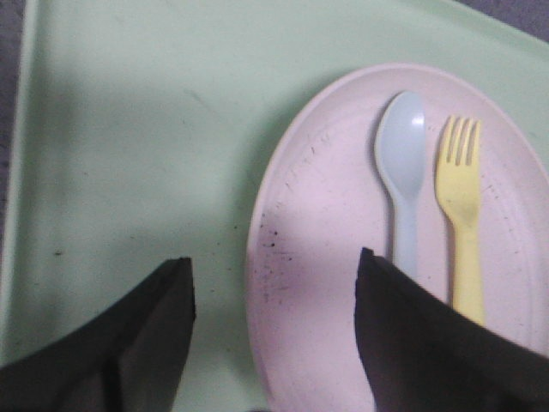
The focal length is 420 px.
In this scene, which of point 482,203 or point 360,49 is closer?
point 360,49

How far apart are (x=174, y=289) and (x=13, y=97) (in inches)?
3.67

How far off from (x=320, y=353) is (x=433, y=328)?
11.1 cm

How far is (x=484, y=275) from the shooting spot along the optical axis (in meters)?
0.24

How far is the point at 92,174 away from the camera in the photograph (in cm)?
14.8

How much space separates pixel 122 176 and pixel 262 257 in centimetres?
6.4

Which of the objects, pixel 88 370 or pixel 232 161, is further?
pixel 232 161

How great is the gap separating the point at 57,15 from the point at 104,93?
0.03 metres

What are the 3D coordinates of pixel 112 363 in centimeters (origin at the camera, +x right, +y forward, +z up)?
(-2.7, 7.0, -2.9)

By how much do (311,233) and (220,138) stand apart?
0.06 metres

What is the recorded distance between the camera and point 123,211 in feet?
0.50

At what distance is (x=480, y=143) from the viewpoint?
240 millimetres

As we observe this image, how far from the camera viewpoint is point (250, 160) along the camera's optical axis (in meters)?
0.18

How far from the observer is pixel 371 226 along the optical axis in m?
0.20

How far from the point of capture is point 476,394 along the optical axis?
65 mm

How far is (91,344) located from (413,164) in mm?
181

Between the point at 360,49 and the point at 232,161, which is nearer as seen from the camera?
the point at 232,161

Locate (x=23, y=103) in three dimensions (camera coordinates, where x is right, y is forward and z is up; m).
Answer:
(-0.079, 0.133, 0.026)

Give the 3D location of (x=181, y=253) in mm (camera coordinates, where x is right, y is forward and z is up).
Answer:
(-35, 158, -25)

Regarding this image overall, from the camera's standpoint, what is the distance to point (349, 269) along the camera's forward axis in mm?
194

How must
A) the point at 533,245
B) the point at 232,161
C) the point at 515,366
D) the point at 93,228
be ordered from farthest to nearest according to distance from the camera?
1. the point at 533,245
2. the point at 232,161
3. the point at 93,228
4. the point at 515,366

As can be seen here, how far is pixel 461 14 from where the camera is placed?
257 millimetres

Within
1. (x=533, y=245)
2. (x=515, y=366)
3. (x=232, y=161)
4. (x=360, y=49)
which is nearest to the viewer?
(x=515, y=366)
